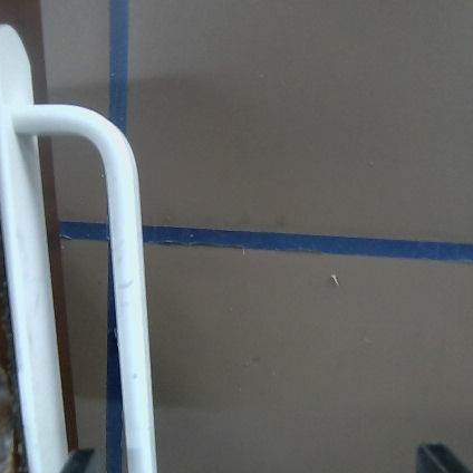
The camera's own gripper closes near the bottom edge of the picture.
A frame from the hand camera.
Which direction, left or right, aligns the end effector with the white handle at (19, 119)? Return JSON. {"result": "left"}
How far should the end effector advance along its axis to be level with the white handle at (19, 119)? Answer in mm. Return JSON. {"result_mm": 19}
